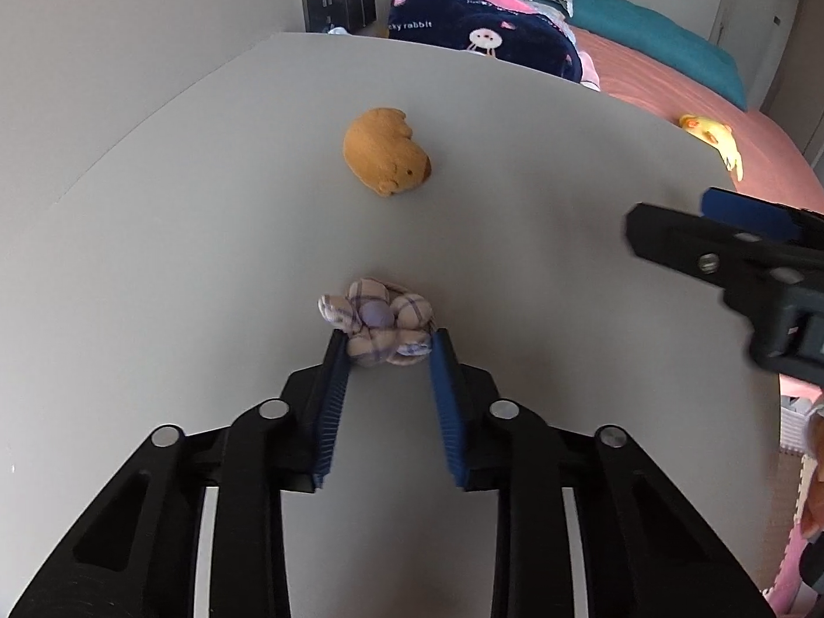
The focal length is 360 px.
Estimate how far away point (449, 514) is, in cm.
9.4
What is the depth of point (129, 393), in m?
0.113
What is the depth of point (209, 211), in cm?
17.2
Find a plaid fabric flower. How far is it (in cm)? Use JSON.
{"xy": [375, 324], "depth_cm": 12.1}
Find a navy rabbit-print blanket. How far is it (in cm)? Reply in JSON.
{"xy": [471, 25], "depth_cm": 42.1}
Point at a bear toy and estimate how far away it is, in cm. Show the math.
Position in the image: (386, 158)
Endpoints: (352, 171), (412, 137)
Size in the image = sqrt((412 - 352)**2 + (171 - 137)**2) = 69 px
True size ~ 3.3 cm
Distance from the camera = focal length * true size / size in the image = 360 * 3.3 / 69 = 17.2 cm
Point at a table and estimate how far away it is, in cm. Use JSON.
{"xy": [506, 180], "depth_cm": 18.4}
